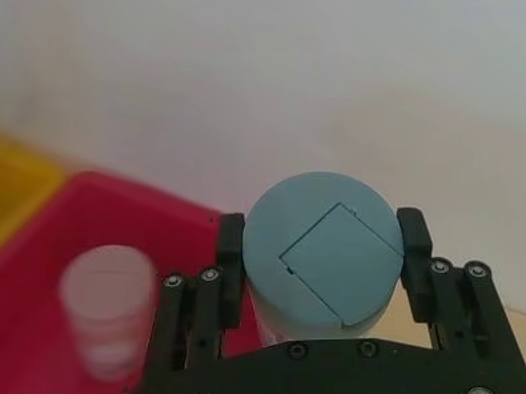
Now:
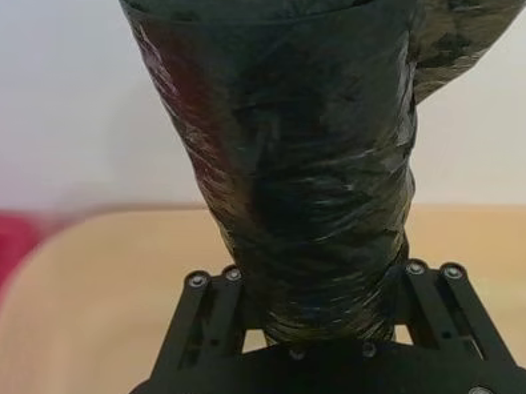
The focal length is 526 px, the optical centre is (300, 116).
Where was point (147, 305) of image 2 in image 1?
hidden
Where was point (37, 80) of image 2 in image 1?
[367, 155]
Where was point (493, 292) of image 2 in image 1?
out of view
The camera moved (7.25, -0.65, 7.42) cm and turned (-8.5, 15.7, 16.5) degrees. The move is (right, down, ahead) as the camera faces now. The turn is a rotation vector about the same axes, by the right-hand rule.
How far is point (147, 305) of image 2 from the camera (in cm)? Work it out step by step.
Match in image 1: hidden, so can't triangulate
Estimated depth ≈ 31.8 cm
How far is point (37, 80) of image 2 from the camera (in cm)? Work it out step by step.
Match in image 1: (367, 155)
Lens distortion: small
Without the rotation = (367, 155) rotated by (8.5, -15.7, -16.5) degrees = (221, 78)
Shift in x = 221 - 37 = 184 px
Pixels from centre = 221 - 300 = -79 px
Depth = (focal length · move right - pixels from centre · move ahead) / shift = (526 · 7.25 - (-79) · 7.42) / 184 = (3813.5 - (-586.18)) / 184 = 4399.68 / 184 = 23.9 cm
